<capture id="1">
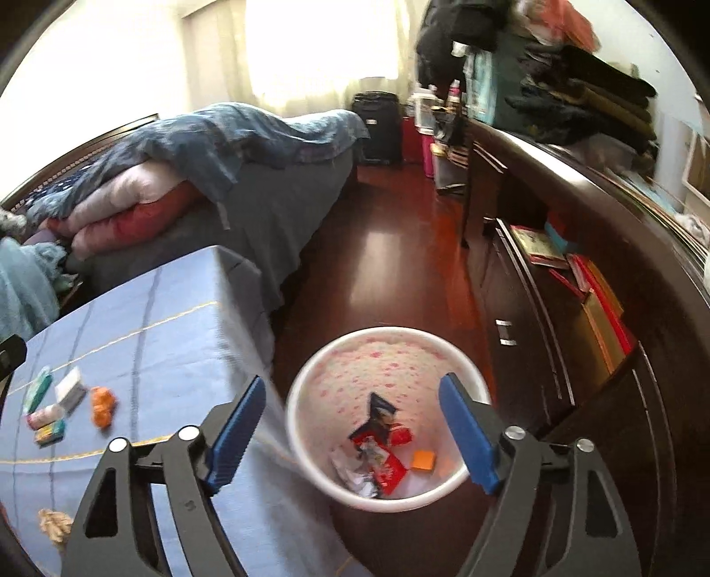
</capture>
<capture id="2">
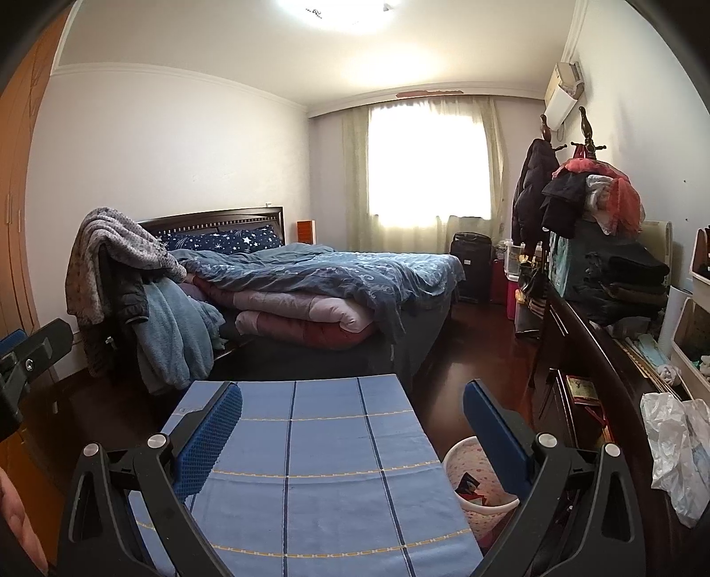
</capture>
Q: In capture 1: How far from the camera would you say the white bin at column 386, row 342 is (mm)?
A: The estimated depth of the white bin at column 386, row 342 from the camera is 355 mm.
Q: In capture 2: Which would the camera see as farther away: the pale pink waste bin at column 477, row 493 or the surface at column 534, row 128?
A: Checking the pale pink waste bin at column 477, row 493 against the surface at column 534, row 128, the farther from the camera turns out to be the surface at column 534, row 128.
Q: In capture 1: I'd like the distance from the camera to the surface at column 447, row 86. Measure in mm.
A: The depth at the surface at column 447, row 86 is 1029 mm.
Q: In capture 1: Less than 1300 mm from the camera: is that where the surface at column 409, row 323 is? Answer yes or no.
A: Yes
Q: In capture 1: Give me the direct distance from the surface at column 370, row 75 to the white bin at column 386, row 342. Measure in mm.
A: Taking depth into account, the surface at column 370, row 75 and the white bin at column 386, row 342 are 2813 mm apart.
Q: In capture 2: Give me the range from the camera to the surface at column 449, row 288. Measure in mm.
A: Along the camera's viewing axis, the surface at column 449, row 288 is 1720 mm out.
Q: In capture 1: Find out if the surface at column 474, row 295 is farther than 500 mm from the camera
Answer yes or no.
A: Yes
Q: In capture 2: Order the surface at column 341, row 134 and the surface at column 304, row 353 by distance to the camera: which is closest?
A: For the surface at column 341, row 134 versus the surface at column 304, row 353, closer to the camera is the surface at column 304, row 353.
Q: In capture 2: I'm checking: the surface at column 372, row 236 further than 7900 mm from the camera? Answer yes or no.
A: No
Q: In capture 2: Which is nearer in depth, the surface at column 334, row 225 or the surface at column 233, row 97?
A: In the comparison between the surface at column 334, row 225 and the surface at column 233, row 97, the closer to the camera is the surface at column 233, row 97.
